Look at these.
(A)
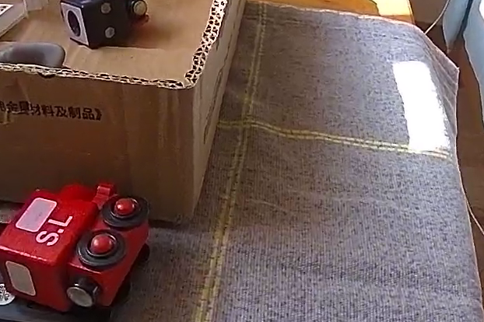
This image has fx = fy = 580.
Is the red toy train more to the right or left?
Left.
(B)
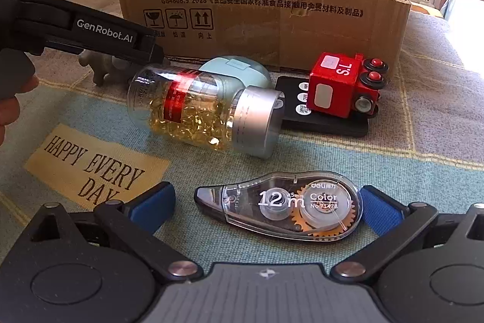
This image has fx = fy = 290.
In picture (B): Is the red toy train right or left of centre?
Right.
